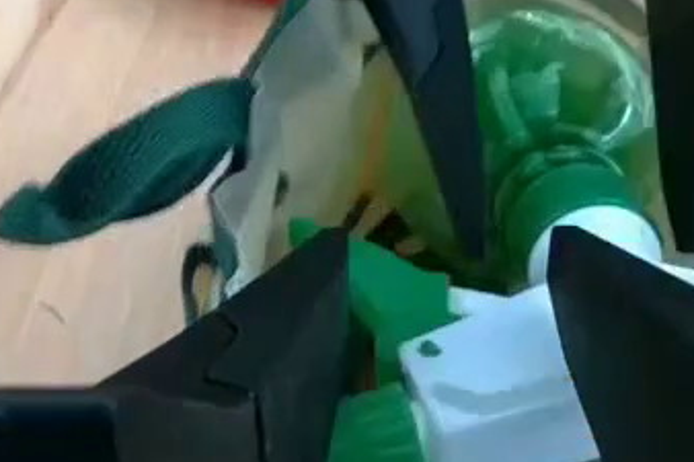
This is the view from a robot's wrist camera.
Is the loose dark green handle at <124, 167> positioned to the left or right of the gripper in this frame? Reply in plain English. From what I can see, left.
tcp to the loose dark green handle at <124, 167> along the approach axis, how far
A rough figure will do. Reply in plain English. That'd be 3 cm.
